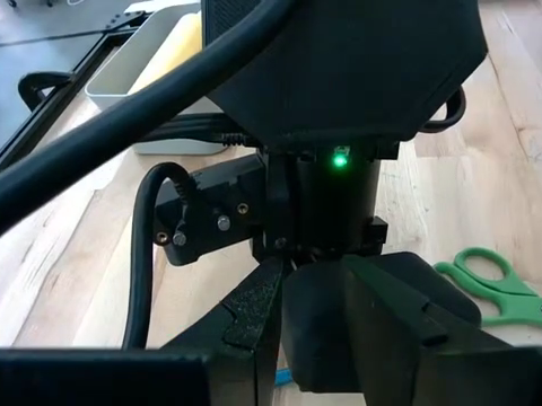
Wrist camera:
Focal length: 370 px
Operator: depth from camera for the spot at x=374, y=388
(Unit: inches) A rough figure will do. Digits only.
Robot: 3
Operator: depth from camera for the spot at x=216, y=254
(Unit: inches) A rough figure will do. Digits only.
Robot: 12
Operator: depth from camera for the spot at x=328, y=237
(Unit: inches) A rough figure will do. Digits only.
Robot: 6
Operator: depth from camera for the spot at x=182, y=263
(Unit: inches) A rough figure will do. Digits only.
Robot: 6
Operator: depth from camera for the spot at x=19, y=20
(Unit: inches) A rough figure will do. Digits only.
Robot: 146
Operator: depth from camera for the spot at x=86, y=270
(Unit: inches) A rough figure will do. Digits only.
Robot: 13
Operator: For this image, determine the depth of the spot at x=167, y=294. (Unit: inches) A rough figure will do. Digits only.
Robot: 11
